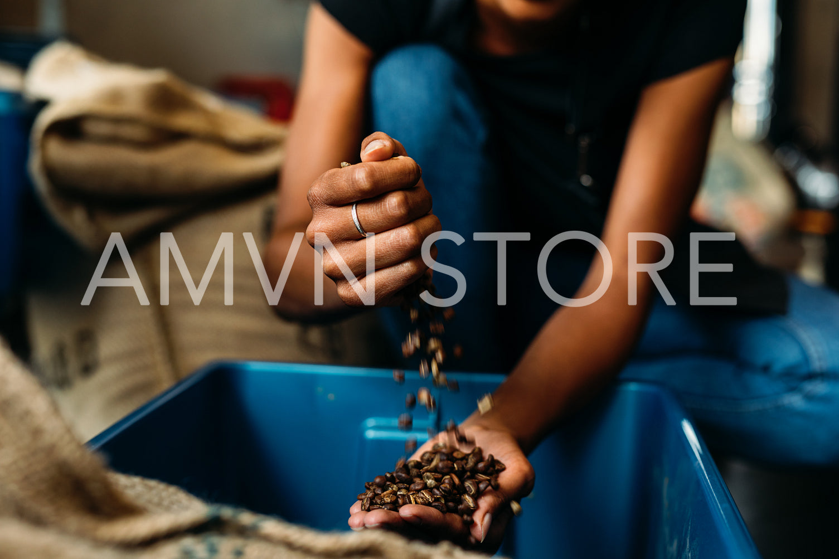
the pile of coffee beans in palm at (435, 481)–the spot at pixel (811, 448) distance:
0.60 m.
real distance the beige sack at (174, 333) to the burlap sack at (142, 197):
0.21 m.
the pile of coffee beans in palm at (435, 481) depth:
0.79 m.
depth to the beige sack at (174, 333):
1.27 m.
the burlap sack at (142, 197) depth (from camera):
1.23 m.
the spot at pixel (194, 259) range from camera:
1.29 m.
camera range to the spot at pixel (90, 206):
1.20 m.
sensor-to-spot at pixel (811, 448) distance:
1.12 m.
